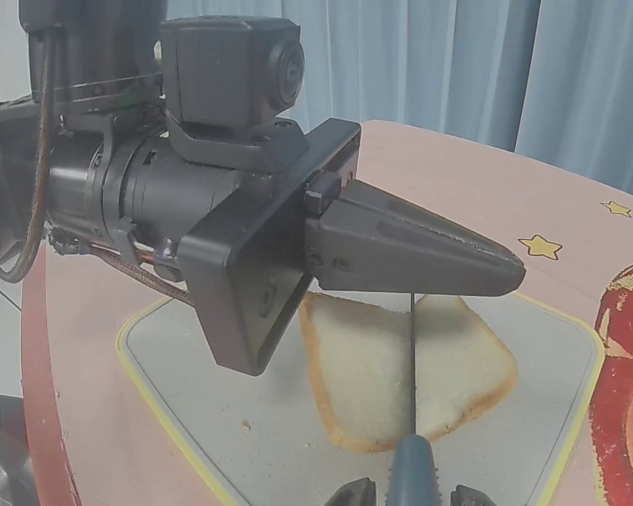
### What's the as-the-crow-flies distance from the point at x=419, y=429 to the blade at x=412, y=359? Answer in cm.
Close to 3.5 centimetres.

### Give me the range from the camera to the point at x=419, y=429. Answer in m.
It's 0.125 metres away.

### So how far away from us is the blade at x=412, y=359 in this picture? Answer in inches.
Estimated at 5.9 inches.

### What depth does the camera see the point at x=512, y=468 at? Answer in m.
About 0.107 metres.

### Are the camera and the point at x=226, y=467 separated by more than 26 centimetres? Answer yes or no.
no

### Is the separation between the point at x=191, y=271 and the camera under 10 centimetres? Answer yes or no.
yes

